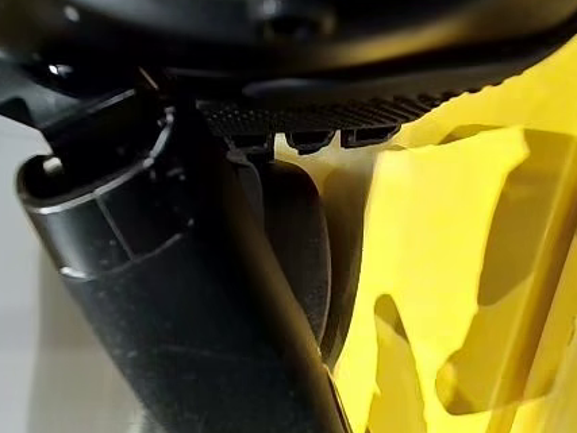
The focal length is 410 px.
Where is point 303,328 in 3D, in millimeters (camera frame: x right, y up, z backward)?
(3, -20, -73)

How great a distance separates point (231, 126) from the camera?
0.250 feet

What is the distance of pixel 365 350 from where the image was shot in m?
0.192

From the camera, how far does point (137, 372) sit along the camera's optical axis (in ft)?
0.206

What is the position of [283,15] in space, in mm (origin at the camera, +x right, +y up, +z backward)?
(-1, 22, -46)

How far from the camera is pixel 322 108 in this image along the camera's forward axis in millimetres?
68

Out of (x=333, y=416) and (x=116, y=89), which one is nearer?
(x=116, y=89)

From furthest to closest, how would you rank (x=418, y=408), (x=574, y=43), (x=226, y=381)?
(x=418, y=408)
(x=574, y=43)
(x=226, y=381)

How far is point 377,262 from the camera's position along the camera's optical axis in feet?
0.618

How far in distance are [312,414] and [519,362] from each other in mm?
86

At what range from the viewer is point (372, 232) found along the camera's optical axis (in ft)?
0.634

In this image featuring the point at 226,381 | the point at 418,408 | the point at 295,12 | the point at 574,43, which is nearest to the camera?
the point at 295,12

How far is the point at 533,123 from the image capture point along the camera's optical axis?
0.416 feet

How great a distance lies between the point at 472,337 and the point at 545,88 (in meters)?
0.080

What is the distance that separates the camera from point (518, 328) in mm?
125

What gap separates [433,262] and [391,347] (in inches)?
1.73

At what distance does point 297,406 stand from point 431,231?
10.7cm

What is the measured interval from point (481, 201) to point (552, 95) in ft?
0.118

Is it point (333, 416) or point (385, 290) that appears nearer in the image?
point (333, 416)

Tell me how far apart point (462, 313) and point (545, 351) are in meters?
0.027

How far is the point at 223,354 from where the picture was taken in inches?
2.53

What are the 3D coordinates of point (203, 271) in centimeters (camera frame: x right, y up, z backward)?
(-1.3, -0.8, -6.0)

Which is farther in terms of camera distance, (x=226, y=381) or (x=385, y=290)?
(x=385, y=290)
